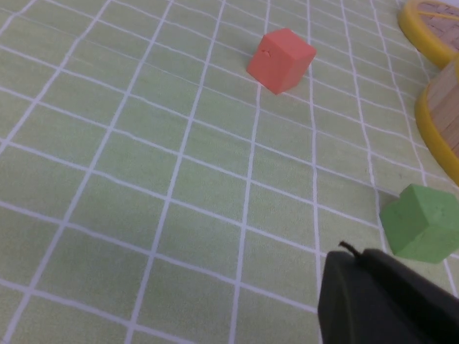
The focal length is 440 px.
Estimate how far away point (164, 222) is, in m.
0.25
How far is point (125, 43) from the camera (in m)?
0.36
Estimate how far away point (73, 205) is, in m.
0.24
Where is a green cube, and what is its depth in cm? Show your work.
Location: (425, 223)
Edge pixels: (390, 249), (457, 200)
Size in the image = sqrt((457 - 390)^2 + (249 - 200)^2) = 83 px
True size ≈ 5.4 cm
Depth = focal length * true size / size in the image = 440 * 5.4 / 83 = 28.6 cm
